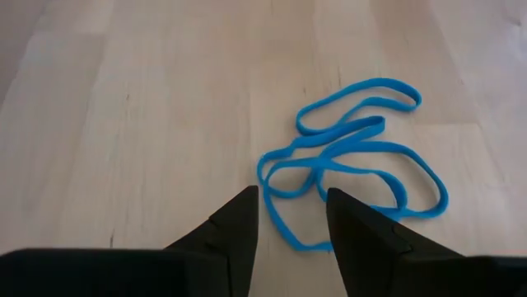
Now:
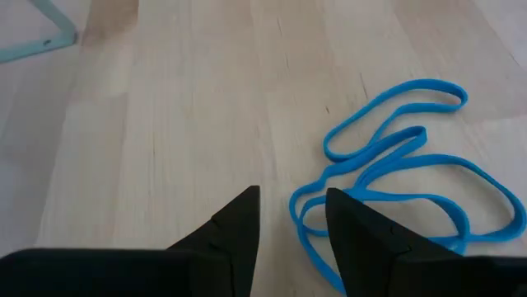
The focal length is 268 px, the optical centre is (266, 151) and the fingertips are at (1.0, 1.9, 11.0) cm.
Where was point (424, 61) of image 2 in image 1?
[391, 65]
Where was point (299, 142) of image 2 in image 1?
[274, 114]
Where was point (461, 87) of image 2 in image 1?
[418, 91]
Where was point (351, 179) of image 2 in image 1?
[316, 151]
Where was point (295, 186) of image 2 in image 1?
[265, 150]
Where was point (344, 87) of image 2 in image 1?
[322, 74]
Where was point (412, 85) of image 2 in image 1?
[378, 82]
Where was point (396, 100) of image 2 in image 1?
[364, 92]
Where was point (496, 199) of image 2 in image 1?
[428, 185]
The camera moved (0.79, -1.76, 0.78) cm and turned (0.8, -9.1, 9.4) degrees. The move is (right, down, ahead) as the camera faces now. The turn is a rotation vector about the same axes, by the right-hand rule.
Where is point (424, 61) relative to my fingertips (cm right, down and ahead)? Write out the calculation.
Match in image 1: (391, 65)
Lens distortion: small
With the camera's turn undone = (391, 65) rotated by (-0.8, 9.1, -9.4) degrees = (429, 37)
Parallax in y = 37 - 61 = -24 px
Pixels from centre = 37 - 151 = -114 px
Depth = (focal length * move down - pixels from centre * move ahead) / parallax = (268 * (-1.76) - (-114) * 0.78) / (-24) = (-471.68 - (-88.92)) / (-24) = -382.76 / (-24) = 15.9 cm
Right of the camera ~ 9.5 cm
Down from the camera ~ -5.4 cm
Offset = (right, down, depth) - fingertips = (9.5, -5.4, 15.9) - (1.0, 1.9, 11.0) = (8.5, -7.3, 4.9) cm
Between the fingers? no
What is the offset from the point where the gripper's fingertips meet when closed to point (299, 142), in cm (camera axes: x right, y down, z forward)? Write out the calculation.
Match in image 1: (274, 114)
Lens distortion: small
With the camera's turn undone = (274, 114) rotated by (-0.8, 9.1, -9.4) degrees = (311, 113)
Parallax in y = 113 - 142 = -29 px
Pixels from centre = 113 - 151 = -38 px
Depth = (focal length * move down - pixels from centre * move ahead) / parallax = (268 * (-1.76) - (-38) * 0.78) / (-29) = (-471.68 - (-29.64)) / (-29) = -442.04 / (-29) = 15.2 cm
Right of the camera = (x - centre x) * depth / focal length = (299 - 266) * 15.2 / 268 = 1.9 cm
Down from the camera = (y - centre y) * depth / focal length = (142 - 151) * 15.2 / 268 = -0.5 cm
Offset = (right, down, depth) - fingertips = (1.9, -0.5, 15.2) - (1.0, 1.9, 11.0) = (0.9, -2.4, 4.2) cm
Between the fingers? no
